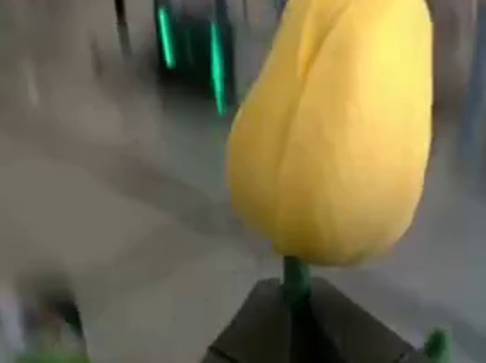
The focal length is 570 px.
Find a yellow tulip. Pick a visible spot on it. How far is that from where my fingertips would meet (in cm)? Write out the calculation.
Where the fingertips would meet: pixel (282, 320), depth ~ 10.9 cm
Yellow tulip: pixel (328, 143), depth ~ 8.5 cm
Ahead = object depth - fingertip depth = 8.5 - 10.9 = -2.4 cm
Right of the fingertips ~ 0.5 cm
Down from the fingertips ~ -3.1 cm
Total distance = sqrt(ahead**2 + right**2 + down**2) = sqrt((-2.4)**2 + 0.5**2 + (-3.1)**2) = 4.0 cm
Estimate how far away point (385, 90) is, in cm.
8.5
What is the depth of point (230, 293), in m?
1.889
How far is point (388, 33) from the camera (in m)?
0.086
